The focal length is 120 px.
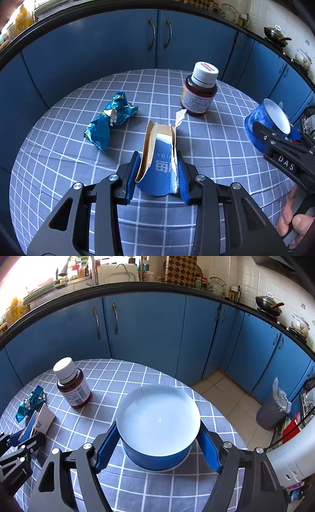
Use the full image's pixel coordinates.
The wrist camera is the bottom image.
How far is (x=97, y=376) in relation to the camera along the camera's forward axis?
0.204m

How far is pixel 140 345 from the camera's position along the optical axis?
47.7 centimetres

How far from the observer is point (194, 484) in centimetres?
9.6

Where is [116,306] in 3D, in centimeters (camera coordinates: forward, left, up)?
(31.1, 13.4, 27.1)

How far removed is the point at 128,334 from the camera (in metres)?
0.409

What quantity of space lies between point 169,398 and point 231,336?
1194mm

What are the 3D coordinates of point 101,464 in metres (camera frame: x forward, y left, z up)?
(0.064, 0.038, -0.051)

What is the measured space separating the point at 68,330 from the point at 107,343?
0.154m

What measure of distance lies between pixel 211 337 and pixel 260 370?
591 millimetres

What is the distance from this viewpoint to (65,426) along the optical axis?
13.1 centimetres

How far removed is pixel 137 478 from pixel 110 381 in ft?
0.510

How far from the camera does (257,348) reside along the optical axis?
743mm

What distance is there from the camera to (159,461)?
0.083 meters

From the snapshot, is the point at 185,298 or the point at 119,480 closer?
the point at 119,480

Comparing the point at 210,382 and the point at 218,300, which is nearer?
the point at 218,300

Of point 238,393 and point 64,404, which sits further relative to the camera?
point 238,393

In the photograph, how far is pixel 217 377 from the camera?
117.2cm
